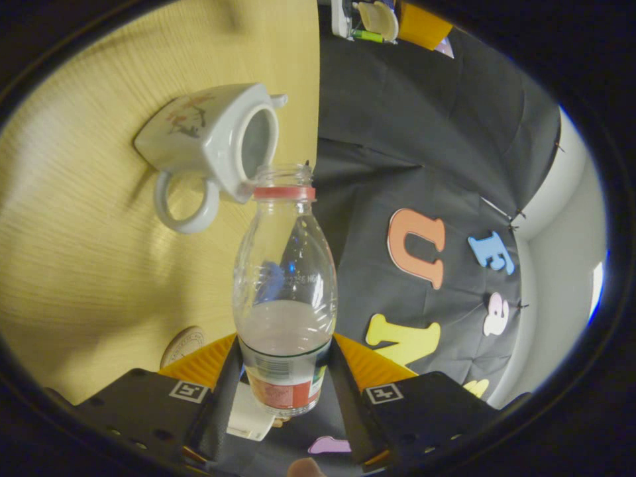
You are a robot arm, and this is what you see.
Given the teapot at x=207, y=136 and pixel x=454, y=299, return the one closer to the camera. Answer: The teapot at x=207, y=136
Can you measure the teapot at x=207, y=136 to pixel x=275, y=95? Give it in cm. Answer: Approximately 8.4 cm
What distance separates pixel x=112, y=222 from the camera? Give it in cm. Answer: Approximately 7.3 cm
